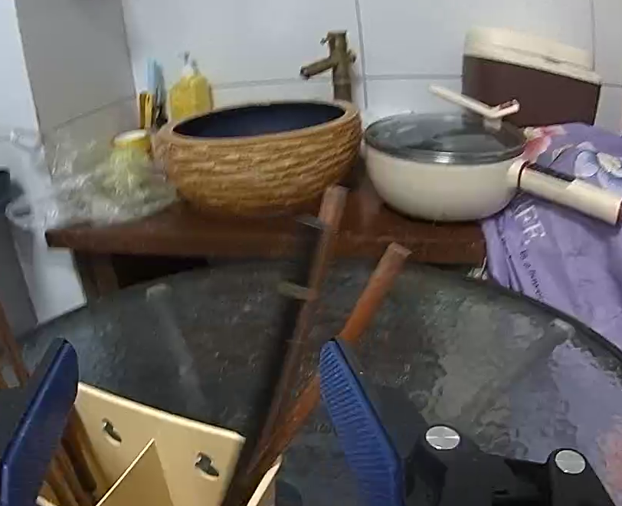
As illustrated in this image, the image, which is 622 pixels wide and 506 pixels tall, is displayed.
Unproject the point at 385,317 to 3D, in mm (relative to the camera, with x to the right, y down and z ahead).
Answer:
(87, 73, 536)

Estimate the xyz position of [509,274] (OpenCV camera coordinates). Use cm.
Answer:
(29.8, 3.4, 66.1)

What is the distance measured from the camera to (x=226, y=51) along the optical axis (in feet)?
3.428

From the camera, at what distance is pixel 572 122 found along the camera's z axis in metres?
0.784

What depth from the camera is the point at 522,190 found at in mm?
686

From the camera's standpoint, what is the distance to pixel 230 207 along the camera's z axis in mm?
778

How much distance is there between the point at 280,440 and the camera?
0.172 meters

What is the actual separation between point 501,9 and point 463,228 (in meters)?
0.570

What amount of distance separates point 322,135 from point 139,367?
45.5 cm

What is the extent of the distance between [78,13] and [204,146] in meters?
0.499

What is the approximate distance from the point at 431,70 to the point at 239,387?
0.857 metres

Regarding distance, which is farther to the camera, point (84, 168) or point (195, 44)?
point (195, 44)

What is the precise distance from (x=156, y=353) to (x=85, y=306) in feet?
0.521

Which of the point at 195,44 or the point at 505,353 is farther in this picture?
the point at 195,44

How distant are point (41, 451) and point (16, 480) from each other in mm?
13

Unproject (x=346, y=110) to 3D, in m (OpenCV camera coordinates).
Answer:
(0.074, -0.267, 0.869)

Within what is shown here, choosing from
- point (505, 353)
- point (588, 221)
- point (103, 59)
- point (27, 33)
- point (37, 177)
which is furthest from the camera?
point (103, 59)

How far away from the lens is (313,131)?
0.731m

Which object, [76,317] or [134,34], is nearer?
[76,317]

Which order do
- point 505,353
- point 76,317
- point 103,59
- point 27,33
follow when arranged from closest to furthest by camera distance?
point 505,353
point 76,317
point 27,33
point 103,59

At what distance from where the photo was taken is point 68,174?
80.0cm

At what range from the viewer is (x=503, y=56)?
0.761 metres

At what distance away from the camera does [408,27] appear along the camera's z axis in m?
0.968
